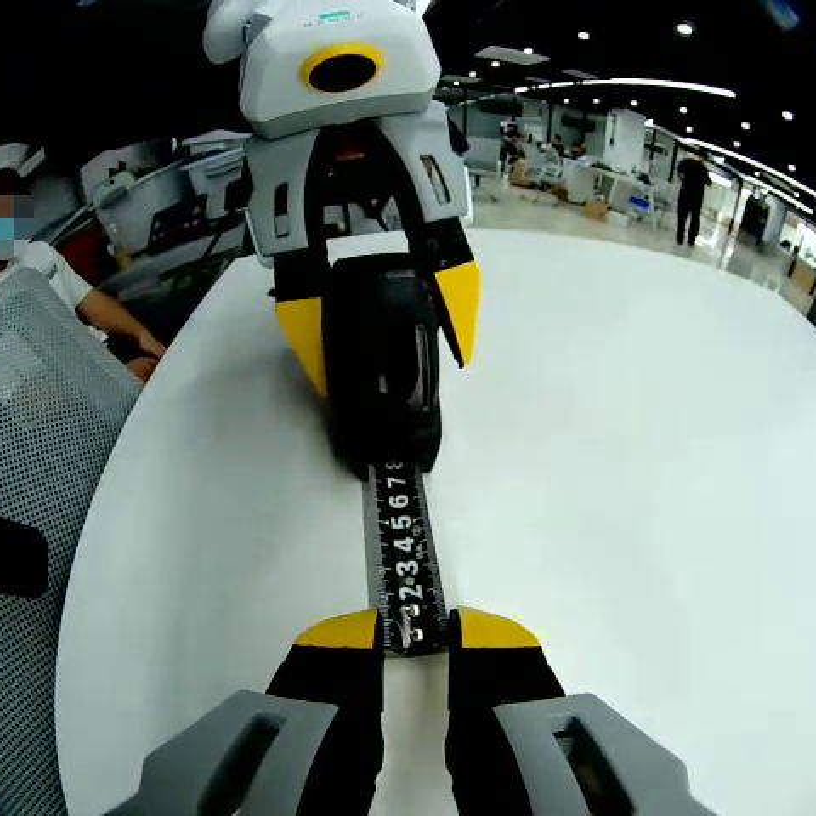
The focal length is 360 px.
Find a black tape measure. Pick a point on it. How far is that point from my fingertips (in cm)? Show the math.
Where the fingertips would meet: pixel (430, 596), depth ≈ 12.5 cm
Black tape measure: pixel (405, 577), depth ≈ 12.5 cm
Ahead = object depth - fingertip depth = 12.5 - 12.5 = 0.0 cm
Right of the fingertips ≈ -0.9 cm
Down from the fingertips ≈ -0.8 cm
Distance = sqrt(ahead^2 + right^2 + down^2) = sqrt(0.0^2 + (-0.9)^2 + (-0.8)^2) = 1.2 cm
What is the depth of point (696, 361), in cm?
25.0
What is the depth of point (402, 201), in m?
0.138
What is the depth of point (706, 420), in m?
0.199
